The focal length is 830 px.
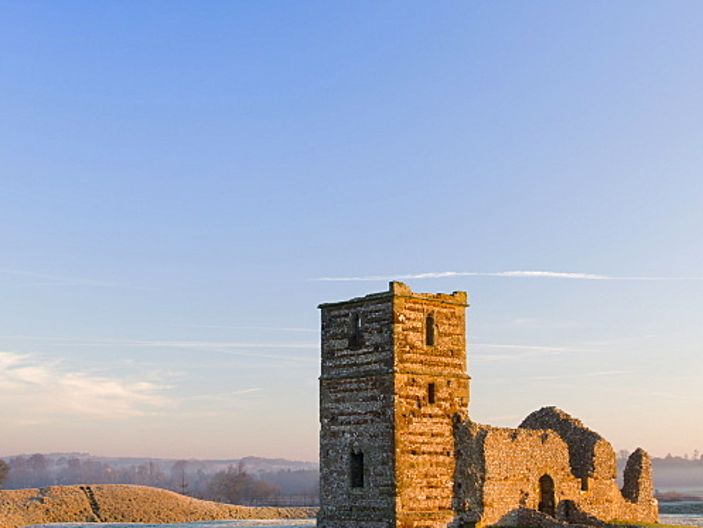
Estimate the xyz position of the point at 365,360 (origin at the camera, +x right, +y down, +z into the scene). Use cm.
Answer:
(51, 362, 3080)

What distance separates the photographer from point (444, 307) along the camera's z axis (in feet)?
105

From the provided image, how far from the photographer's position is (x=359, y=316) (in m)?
31.3

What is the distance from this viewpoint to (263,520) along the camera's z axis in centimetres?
4920

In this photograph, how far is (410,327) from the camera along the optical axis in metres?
30.8

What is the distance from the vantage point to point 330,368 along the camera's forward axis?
104ft

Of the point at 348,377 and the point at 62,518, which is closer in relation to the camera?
the point at 348,377

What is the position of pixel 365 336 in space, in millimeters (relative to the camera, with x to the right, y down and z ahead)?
(513, 2751, 30997)

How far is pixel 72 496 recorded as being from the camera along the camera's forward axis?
173 ft

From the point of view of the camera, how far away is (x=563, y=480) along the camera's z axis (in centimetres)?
3305

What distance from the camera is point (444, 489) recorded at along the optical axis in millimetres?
30610

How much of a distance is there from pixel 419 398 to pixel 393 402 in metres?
1.32

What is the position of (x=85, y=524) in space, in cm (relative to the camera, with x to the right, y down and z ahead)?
(-1368, 1344, 4247)

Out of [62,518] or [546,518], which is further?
[62,518]

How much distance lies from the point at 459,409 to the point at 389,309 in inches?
196

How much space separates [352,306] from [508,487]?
892 centimetres

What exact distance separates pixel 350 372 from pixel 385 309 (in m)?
2.78

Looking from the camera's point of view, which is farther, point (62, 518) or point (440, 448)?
point (62, 518)

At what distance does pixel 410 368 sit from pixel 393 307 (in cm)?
234

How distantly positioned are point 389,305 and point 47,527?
76.8 feet

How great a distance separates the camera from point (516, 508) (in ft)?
103
